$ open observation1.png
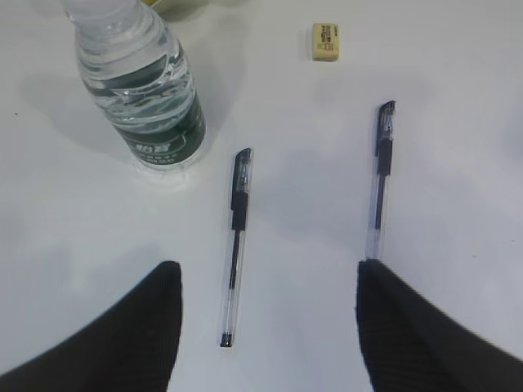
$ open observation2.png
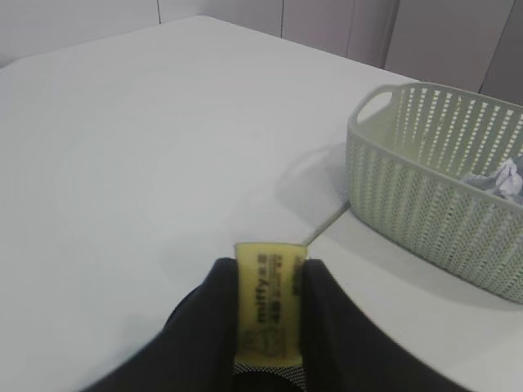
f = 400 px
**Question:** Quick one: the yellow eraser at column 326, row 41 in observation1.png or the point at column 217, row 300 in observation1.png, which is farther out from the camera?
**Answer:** The yellow eraser at column 326, row 41 in observation1.png sits farther back.

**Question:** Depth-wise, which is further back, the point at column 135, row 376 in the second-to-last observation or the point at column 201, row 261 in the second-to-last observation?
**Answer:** The point at column 201, row 261 in the second-to-last observation sits farther back.

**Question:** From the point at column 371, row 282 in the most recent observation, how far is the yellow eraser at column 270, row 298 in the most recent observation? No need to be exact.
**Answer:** Looks like 24 centimetres.

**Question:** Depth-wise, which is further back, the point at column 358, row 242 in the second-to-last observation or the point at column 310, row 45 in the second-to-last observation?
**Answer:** The point at column 310, row 45 in the second-to-last observation is further.

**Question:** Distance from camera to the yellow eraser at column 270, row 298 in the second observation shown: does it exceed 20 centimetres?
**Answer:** No

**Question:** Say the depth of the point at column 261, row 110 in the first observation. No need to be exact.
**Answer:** Roughly 35 centimetres.

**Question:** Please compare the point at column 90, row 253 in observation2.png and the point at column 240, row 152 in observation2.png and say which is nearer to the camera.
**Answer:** the point at column 90, row 253 in observation2.png

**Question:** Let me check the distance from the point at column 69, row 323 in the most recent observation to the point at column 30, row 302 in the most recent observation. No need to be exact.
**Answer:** About 4 centimetres.

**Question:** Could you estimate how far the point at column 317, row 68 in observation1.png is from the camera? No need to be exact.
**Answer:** The depth is 36 centimetres.

